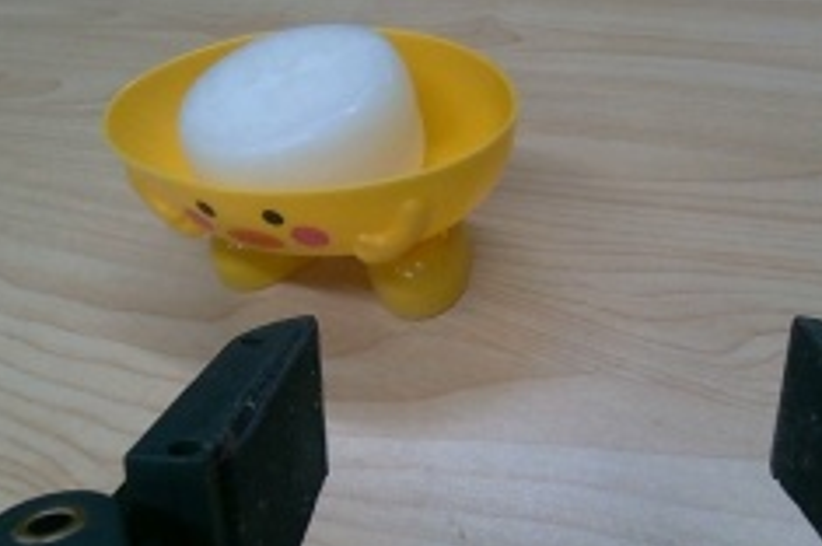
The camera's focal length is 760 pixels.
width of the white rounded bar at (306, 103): 6cm
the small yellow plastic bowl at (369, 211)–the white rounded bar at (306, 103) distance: 3cm
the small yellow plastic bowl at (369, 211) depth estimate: 19cm
